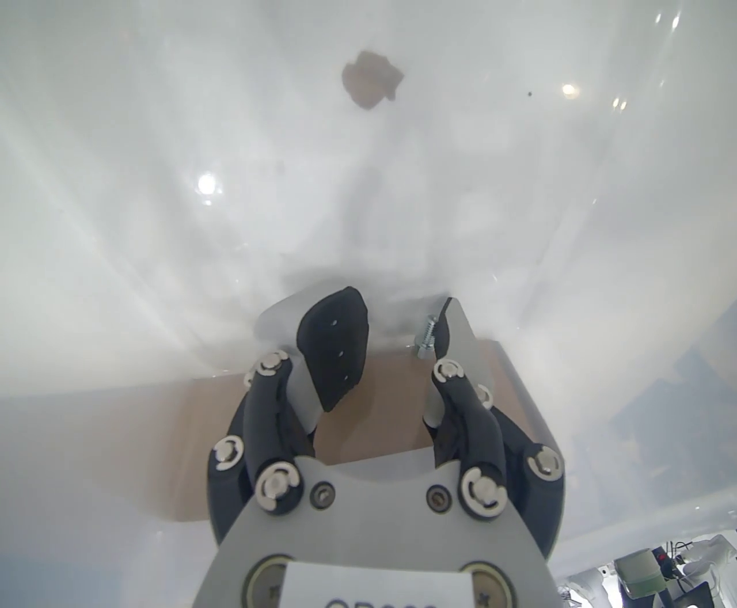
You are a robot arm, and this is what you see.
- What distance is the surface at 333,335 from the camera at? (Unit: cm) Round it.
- Close to 11 centimeters.
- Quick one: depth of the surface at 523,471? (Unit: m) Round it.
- Maybe 0.07 meters.
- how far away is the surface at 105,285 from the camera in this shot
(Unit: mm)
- It's roughly 89 millimeters from the lens.
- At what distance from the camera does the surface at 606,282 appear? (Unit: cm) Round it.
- About 14 centimeters.
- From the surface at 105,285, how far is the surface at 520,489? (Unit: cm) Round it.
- 14 centimeters or so.
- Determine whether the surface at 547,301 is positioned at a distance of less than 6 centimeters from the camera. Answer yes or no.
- no
